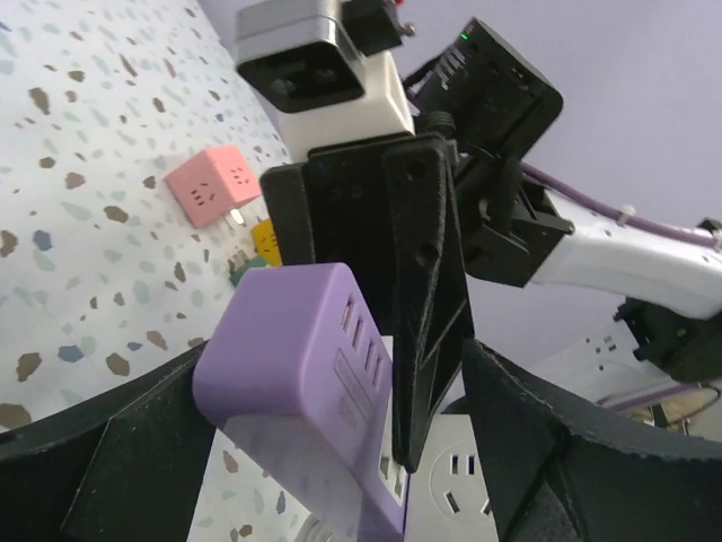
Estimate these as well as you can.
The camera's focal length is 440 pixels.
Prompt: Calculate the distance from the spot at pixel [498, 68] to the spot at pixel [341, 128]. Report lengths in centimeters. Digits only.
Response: 9.2

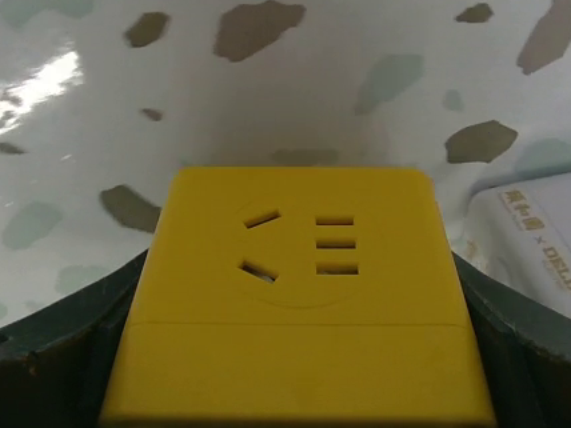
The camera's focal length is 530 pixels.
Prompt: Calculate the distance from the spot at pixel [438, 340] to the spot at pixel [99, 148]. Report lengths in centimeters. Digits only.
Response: 9.0

